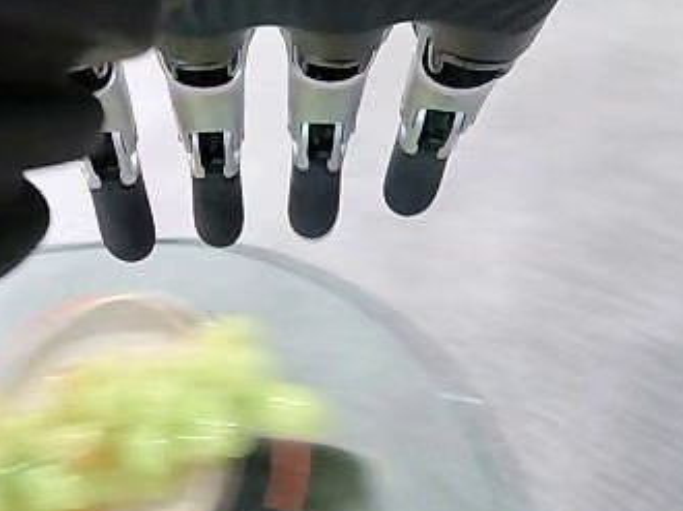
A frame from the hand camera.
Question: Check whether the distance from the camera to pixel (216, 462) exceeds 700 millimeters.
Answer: Nope.

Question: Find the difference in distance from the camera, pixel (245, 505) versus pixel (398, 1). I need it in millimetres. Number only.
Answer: 193

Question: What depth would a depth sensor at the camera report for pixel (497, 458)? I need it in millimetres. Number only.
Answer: 646

